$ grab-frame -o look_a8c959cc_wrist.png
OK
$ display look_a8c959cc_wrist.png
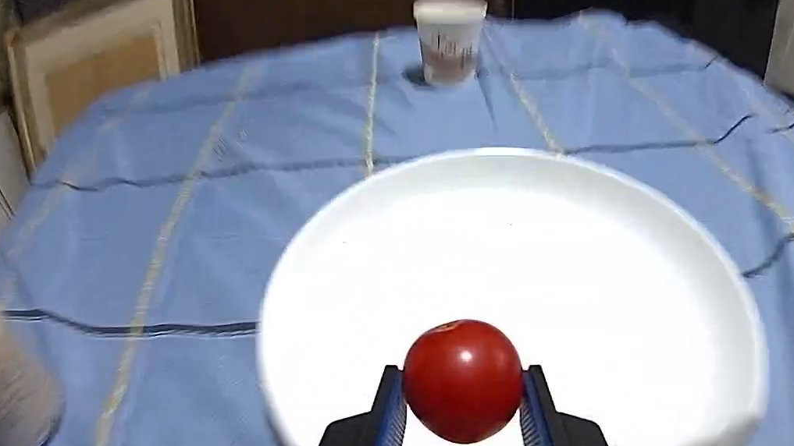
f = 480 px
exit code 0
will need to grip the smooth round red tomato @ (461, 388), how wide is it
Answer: 0.029m
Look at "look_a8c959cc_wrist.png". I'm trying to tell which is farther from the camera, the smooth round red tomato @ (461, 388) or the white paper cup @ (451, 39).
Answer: the white paper cup
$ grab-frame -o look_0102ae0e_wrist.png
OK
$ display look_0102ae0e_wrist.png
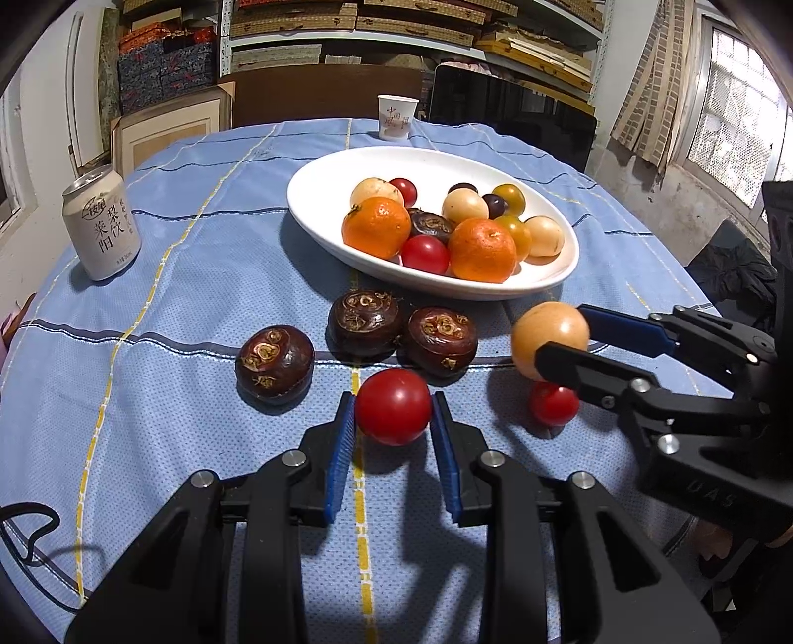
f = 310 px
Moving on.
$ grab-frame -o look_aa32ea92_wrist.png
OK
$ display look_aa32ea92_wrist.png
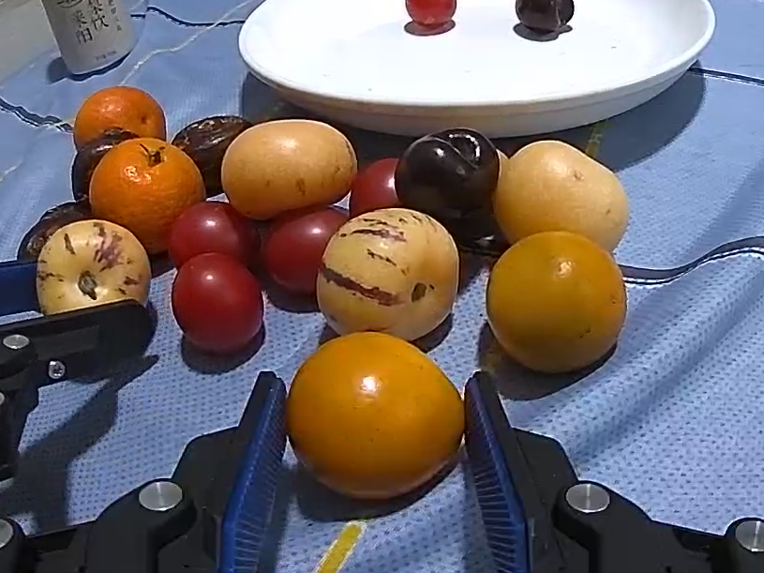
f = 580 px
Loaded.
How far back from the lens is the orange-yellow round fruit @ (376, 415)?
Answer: 0.110m
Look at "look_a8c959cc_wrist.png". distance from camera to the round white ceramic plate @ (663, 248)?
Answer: 0.281m
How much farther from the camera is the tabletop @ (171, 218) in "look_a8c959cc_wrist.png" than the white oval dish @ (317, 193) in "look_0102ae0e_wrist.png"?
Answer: 0.076m
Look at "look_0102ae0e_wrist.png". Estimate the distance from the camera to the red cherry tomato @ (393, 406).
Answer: 0.106m
